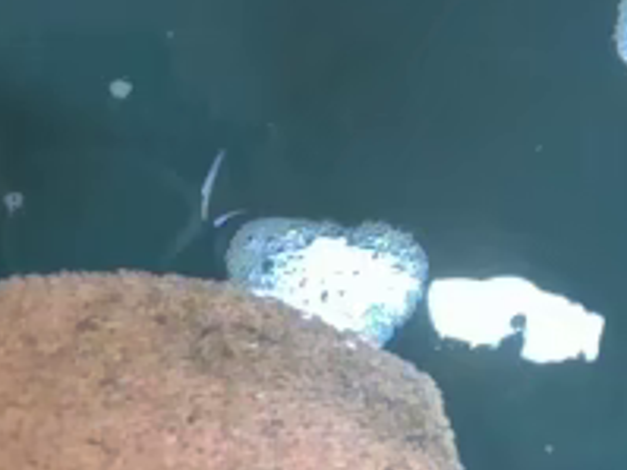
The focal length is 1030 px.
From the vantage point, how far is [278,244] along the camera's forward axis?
16.6 centimetres

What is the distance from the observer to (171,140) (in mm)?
160

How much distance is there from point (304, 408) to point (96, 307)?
0.64 inches

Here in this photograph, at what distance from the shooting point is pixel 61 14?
0.154 m

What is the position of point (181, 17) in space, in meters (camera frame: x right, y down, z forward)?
(-0.020, -0.033, 0.158)

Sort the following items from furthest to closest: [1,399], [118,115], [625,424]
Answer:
[625,424]
[118,115]
[1,399]

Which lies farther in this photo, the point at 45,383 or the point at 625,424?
the point at 625,424

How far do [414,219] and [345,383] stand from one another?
9.4cm

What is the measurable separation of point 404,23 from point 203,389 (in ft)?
0.350

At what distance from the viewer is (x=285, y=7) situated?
16.1 centimetres

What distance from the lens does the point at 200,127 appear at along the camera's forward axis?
16.1cm

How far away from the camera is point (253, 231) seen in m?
0.165

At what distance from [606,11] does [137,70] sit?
0.233 ft

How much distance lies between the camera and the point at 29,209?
0.515ft

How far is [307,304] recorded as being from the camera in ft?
0.554

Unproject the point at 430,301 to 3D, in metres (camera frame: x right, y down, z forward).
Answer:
(0.018, 0.011, 0.173)

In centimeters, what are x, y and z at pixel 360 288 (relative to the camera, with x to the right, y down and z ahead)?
(0.7, 0.9, 17.0)

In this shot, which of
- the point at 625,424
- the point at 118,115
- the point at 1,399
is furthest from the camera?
the point at 625,424

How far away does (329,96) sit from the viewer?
0.540 ft

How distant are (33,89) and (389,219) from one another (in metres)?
0.059

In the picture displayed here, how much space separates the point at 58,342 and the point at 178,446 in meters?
0.011

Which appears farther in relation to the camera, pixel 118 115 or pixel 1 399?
pixel 118 115
